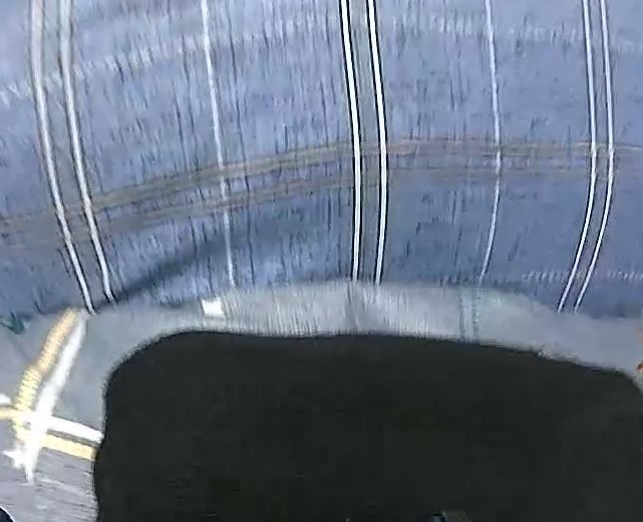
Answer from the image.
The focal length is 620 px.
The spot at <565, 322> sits 377 mm from the camera.
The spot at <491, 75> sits 340 mm from the camera.
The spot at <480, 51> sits 335 mm from the camera.
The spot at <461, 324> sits 344 mm from the camera.
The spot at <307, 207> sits 336 mm from the camera.
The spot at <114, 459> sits 229 mm from the camera.
